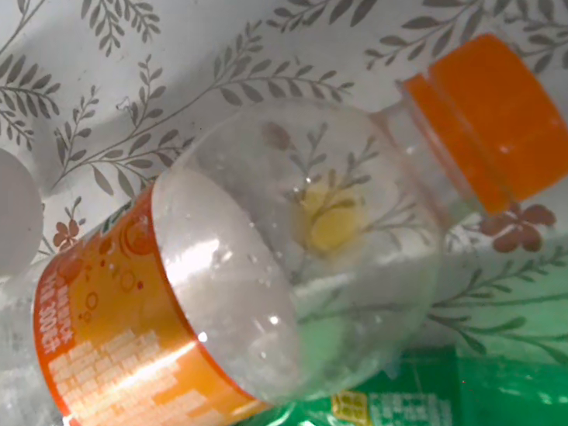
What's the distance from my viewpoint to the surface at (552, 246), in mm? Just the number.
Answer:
141
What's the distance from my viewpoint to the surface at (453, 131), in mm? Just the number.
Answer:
104
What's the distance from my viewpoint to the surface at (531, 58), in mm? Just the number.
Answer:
136
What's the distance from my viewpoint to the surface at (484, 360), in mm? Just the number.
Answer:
149
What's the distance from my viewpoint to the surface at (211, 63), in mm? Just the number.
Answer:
156
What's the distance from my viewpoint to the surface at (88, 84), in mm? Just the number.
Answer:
167
